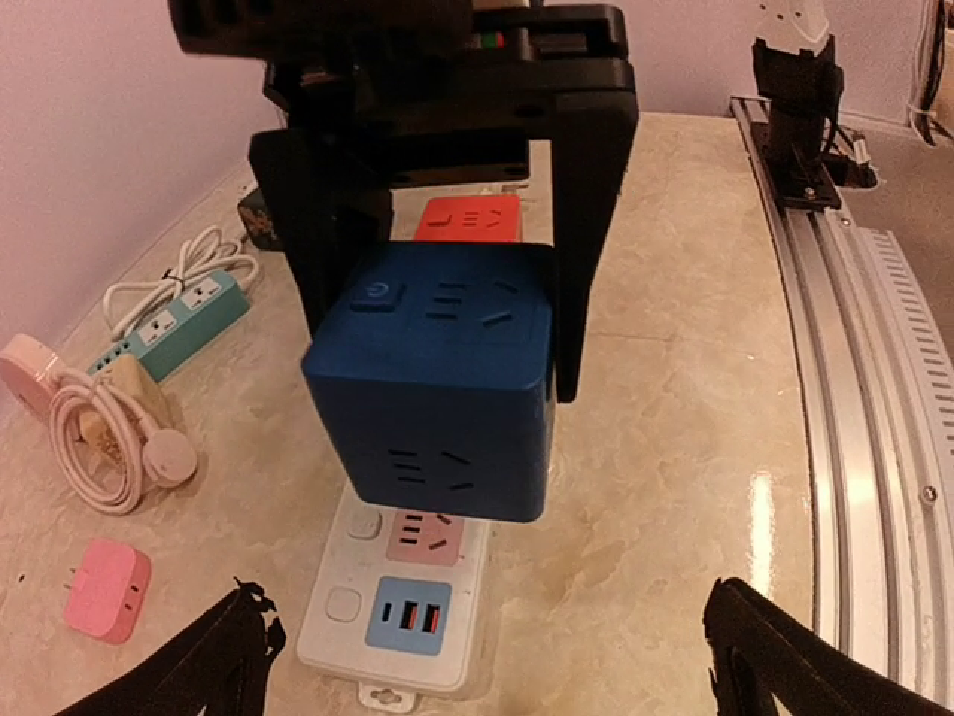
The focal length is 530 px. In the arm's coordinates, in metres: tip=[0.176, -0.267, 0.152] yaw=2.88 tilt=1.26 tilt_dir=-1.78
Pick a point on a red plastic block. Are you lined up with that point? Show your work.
Red plastic block: at (479, 220)
Spot straight below the gripper: (539, 708)
Error right in the image ~ -0.007 m
Error up in the image ~ 0.239 m
Image right, in the arm's axes = (cos(yaw), sin(yaw)) = (cos(2.88), sin(2.88)) = (-0.966, 0.259)
Image up, in the arm's axes = (-sin(yaw), cos(yaw)) = (-0.259, -0.966)
Move = error right * image right + error up * image up = -0.007 * (-0.966, 0.259) + 0.239 * (-0.259, -0.966) = (-0.055, -0.233) m
Target = tip + move = (0.176, -0.267) + (-0.055, -0.233) = (0.121, -0.500) m
Distance to move = sqrt((-0.055)**2 + (-0.233)**2) = 0.239 m
Lined up (within 0.02 m)? 0.239 >= 0.02, so no
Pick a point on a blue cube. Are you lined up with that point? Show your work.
Blue cube: at (428, 361)
Spot straight below the gripper: (539, 708)
Error right in the image ~ -0.009 m
Error up in the image ~ 0.052 m
Image right, in the arm's axes = (cos(yaw), sin(yaw)) = (cos(2.88), sin(2.88)) = (-0.966, 0.259)
Image up, in the arm's axes = (-sin(yaw), cos(yaw)) = (-0.259, -0.966)
Move = error right * image right + error up * image up = -0.009 * (-0.966, 0.259) + 0.052 * (-0.259, -0.966) = (-0.005, -0.053) m
Target = tip + move = (0.176, -0.267) + (-0.005, -0.053) = (0.171, -0.320) m
Distance to move = sqrt((-0.005)**2 + (-0.053)**2) = 0.053 m
Lined up (within 0.02 m)? 0.053 >= 0.02, so no
